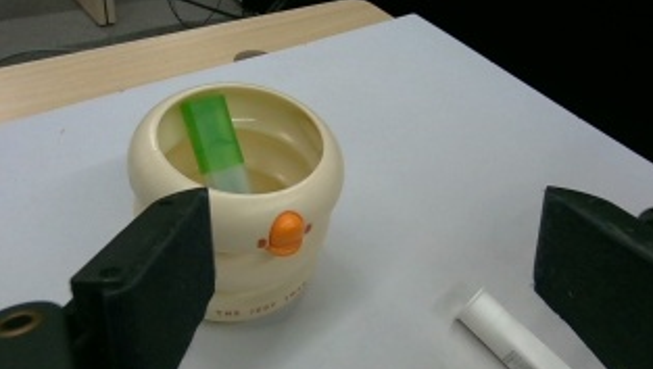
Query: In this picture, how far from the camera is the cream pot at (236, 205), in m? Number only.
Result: 0.19
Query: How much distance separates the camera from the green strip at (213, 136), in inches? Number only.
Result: 9
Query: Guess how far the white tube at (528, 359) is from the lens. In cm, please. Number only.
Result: 25
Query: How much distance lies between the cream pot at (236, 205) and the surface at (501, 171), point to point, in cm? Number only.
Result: 29
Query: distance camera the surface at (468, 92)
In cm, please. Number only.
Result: 48
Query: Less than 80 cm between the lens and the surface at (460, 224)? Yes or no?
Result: yes
